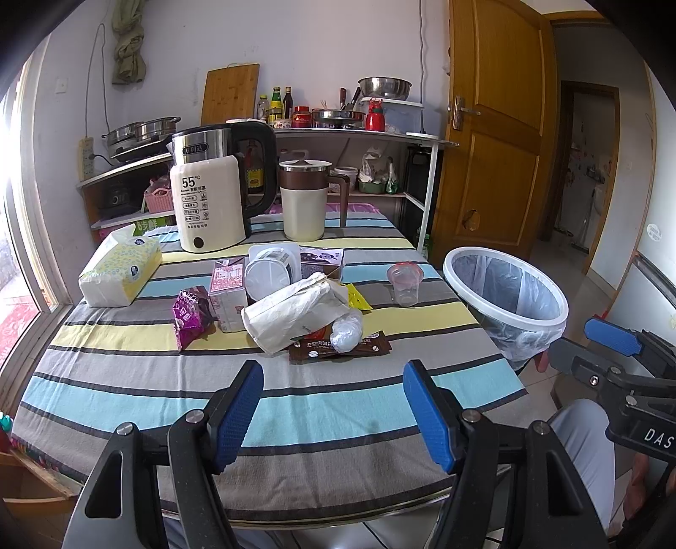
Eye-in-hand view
(1) which one is more distant the brown wrapper located at column 316, row 350 or the tissue pack located at column 121, row 270
Solution: the tissue pack
(2) Looking at this photo, what's the depth of the kettle located at column 209, row 199? Don't use digits.
Solution: thirty-seven centimetres
(3) Identify whichever of the pink carton located at column 228, row 294 and the beige jug located at column 304, row 201 lies farther from the camera.
Solution: the beige jug
(4) Checking: how far is the crumpled white paper bag located at column 292, row 313 from the kettle located at column 209, row 199? Don't use digits.
Solution: twenty-nine centimetres
(5) How far does the purple packet located at column 190, row 317 lie from the point of view of this shot? Don't use digits.
Solution: twenty-three centimetres
